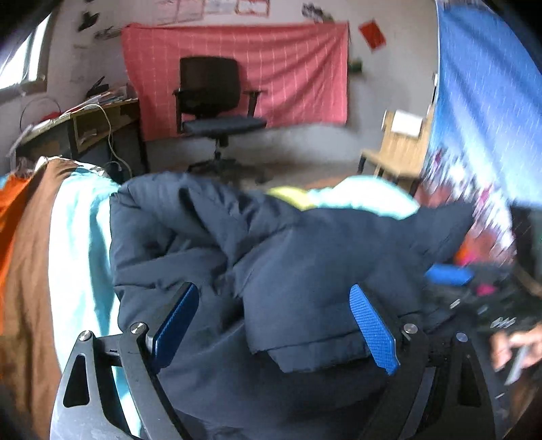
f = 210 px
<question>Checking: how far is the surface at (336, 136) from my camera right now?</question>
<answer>1913 mm</answer>
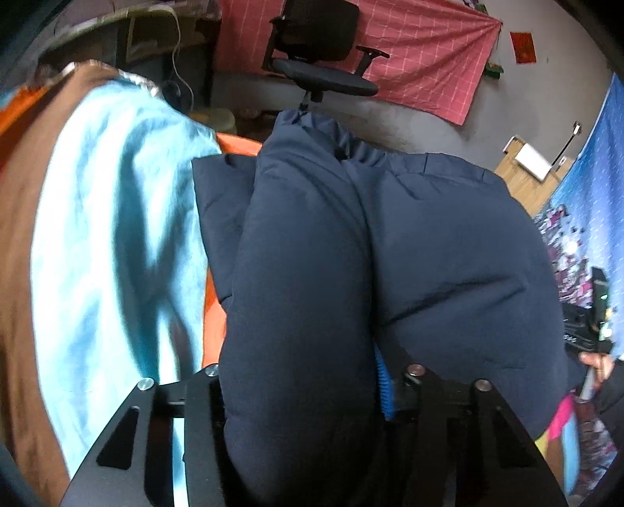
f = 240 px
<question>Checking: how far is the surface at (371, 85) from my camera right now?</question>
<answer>930 mm</answer>
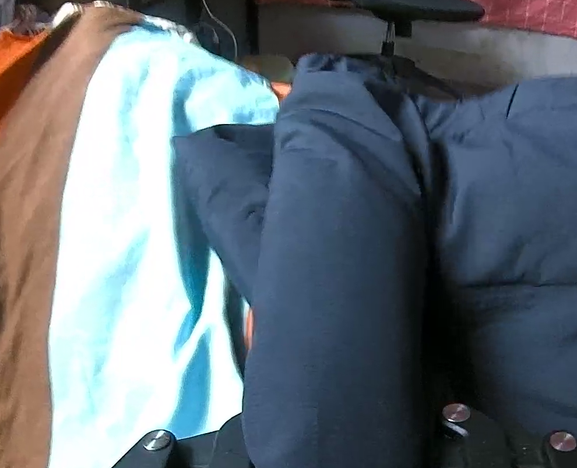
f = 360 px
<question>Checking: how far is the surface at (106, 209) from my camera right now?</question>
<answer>262 mm</answer>
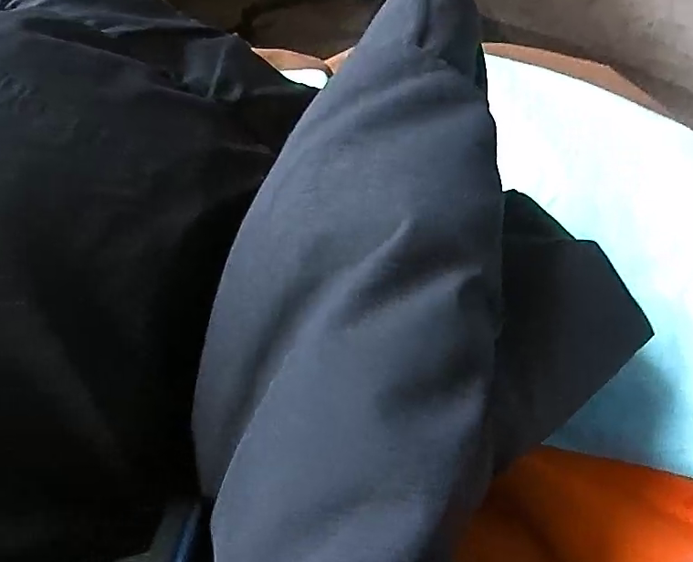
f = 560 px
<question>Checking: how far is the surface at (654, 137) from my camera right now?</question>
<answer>225 mm</answer>
